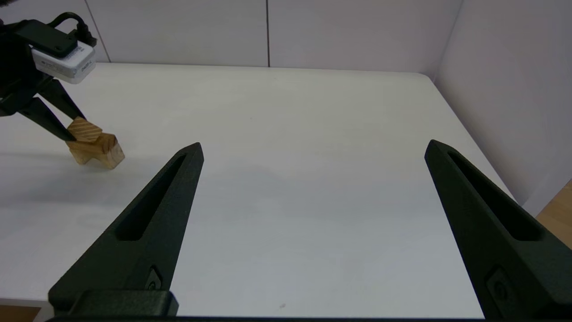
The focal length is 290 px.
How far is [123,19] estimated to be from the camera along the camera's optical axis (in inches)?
24.74

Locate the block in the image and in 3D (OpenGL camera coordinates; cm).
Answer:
[96, 146], at (-25.8, 2.3, -38.8)

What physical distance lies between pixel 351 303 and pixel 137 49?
0.701m

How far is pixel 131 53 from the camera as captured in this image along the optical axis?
680 mm

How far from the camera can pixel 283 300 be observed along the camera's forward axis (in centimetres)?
26.7

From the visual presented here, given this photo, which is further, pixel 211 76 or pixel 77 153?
pixel 211 76

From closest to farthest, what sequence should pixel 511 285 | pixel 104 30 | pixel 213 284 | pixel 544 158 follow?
pixel 511 285 < pixel 213 284 < pixel 544 158 < pixel 104 30

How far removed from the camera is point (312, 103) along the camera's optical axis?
22.43 inches

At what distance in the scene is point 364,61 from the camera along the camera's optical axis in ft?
2.175

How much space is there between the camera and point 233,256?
30.3 centimetres

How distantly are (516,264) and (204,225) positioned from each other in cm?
30.8

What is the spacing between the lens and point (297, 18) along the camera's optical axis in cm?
60.7

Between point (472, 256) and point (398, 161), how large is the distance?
357 mm

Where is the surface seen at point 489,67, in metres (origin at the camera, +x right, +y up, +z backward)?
(0.337, 0.159, -0.478)

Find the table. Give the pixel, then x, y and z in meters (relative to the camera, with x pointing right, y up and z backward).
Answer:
(291, 112), at (0.008, 0.096, -0.544)

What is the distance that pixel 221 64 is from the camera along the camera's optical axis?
690 millimetres

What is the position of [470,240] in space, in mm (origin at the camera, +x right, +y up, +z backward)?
(57, -24, -89)

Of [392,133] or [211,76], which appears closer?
[392,133]

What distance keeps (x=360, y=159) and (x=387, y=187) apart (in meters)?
0.065
